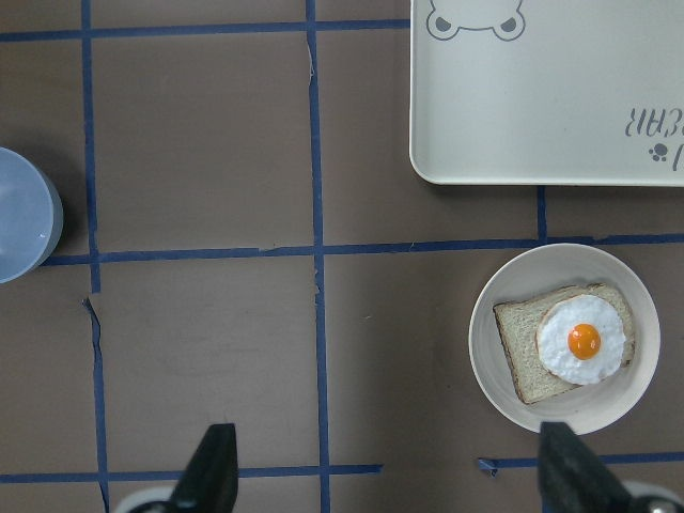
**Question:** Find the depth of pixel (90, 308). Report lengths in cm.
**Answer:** roughly 52.8 centimetres

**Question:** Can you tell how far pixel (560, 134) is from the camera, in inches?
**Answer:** roughly 20.7 inches

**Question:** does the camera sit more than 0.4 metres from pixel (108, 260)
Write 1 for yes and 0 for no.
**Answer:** 1

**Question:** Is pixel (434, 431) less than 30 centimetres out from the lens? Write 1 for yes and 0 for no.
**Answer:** 0

